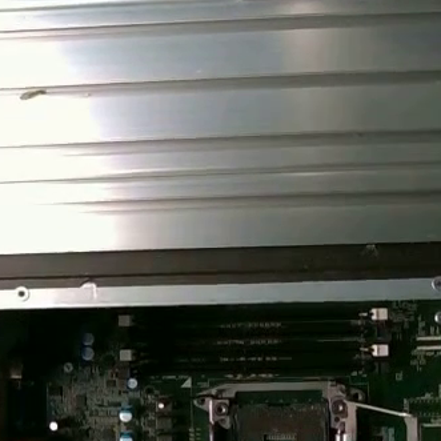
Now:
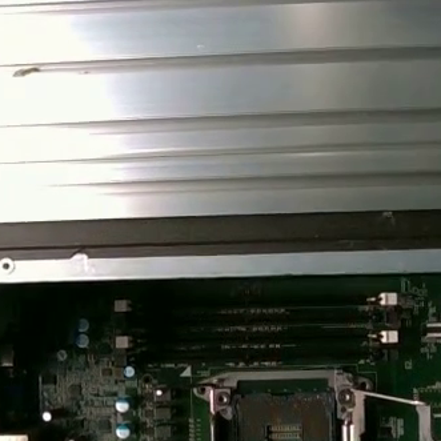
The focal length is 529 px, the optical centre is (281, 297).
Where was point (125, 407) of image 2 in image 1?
[129, 416]
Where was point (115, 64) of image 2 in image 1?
[116, 87]
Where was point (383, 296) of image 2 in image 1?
[374, 311]
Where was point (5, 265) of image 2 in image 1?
[21, 293]
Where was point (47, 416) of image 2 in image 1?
[53, 425]
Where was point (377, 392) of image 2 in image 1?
[368, 403]
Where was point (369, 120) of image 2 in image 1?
[362, 141]
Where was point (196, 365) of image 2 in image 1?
[196, 377]
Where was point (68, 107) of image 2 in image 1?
[74, 128]
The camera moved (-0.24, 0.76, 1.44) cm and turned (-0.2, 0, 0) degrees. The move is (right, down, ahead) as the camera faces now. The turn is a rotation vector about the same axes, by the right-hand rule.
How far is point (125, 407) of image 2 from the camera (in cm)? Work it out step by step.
Same point in image 1: (129, 416)
Lens distortion: small
With the camera's turn undone = (129, 416) rotated by (0.2, 0, 0) degrees = (129, 414)
Disparity in y = 414 - 407 = 7 px, too small to triangulate
Depth by eye ≈ 30.1 cm
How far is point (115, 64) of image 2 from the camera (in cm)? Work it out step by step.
Same point in image 1: (116, 87)
Lens distortion: small
With the camera's turn undone = (116, 87) rotated by (0.2, 0, 0) degrees = (116, 85)
Disparity in y = 85 - 64 = 21 px
Pixels from centre = 85 - 297 = -212 px
Depth = (focal length * move down - pixels from centre * move ahead) / disparity = (529 * 0.76 - (-212) * 1.44) / 21 = (402.04 - (-305.28)) / 21 = 707.32 / 21 = 33.7 cm
